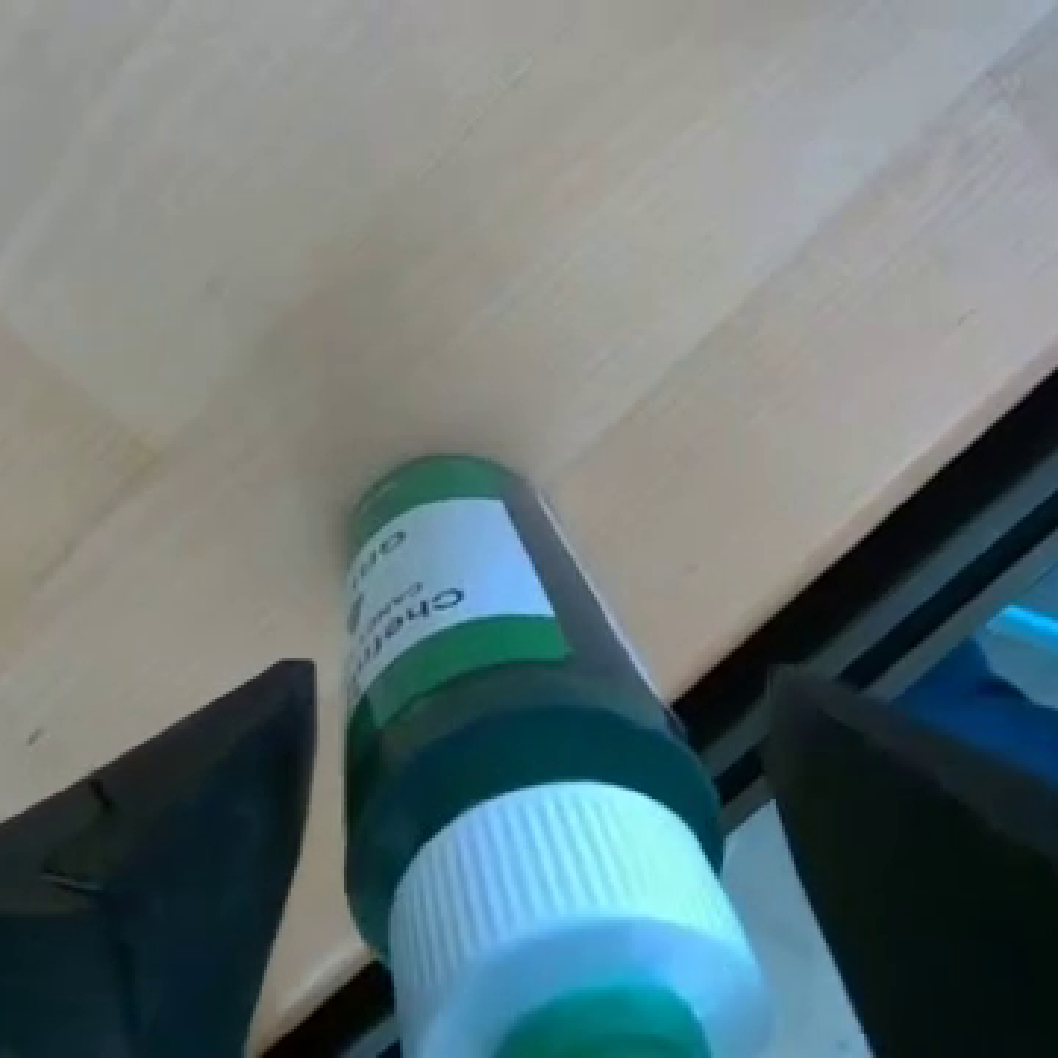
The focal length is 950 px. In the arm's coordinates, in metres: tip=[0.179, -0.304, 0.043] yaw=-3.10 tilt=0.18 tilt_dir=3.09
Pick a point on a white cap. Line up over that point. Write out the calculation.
White cap: pixel (559, 897)
Going straight down, the gripper lands at: (537, 704)
Gap right in the image ~ -0.011 m, ignoring height (the point only appears right of the landing spot because of the viewpoint)
Gap up in the image ~ 0.011 m, ignoring height (the point only appears below the landing spot because of the viewpoint)
Image right, in the arm's axes = (cos(yaw), sin(yaw)) = (cos(-3.10), sin(-3.10)) = (-0.999, -0.042)
Image up, in the arm's axes = (-sin(yaw), cos(yaw)) = (0.042, -0.999)
Move = gap right * image right + gap up * image up = -0.011 * (-0.999, -0.042) + 0.011 * (0.042, -0.999) = (0.011, -0.011) m
Target = tip + move = (0.179, -0.304) + (0.011, -0.011) = (0.190, -0.315) m
Length of the move = sqrt(0.011**2 + (-0.011)**2) = 0.016 m
Lined up already (within 0.02 m)? 0.016 < 0.02, so yes
